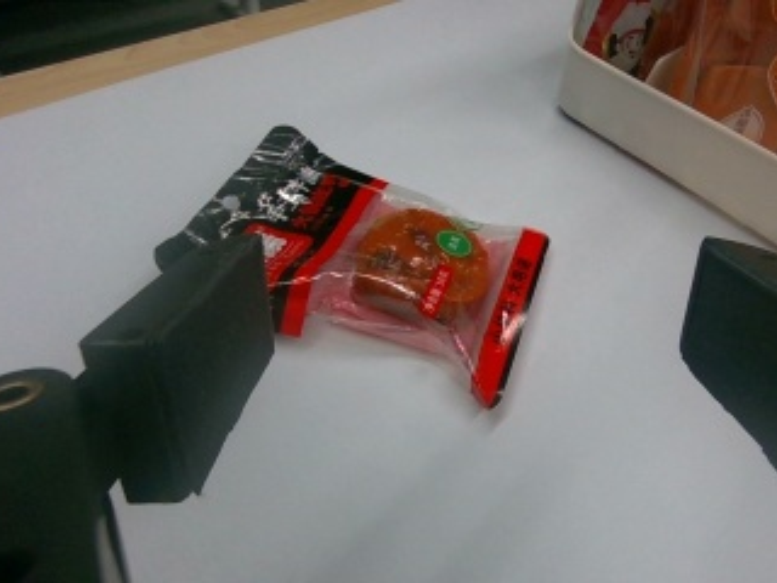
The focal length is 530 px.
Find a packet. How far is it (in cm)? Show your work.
Location: (416, 275)
Edges: (211, 199), (520, 329)
Size in the image = sqrt((520 - 211)^2 + (329 - 199)^2) = 335 px
Physical size ≈ 15.5 cm
Depth = focal length * physical size / size in the image = 530 * 15.5 / 335 = 24.5 cm
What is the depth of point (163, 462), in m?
0.066
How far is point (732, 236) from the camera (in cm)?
30.7
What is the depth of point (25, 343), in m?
0.201
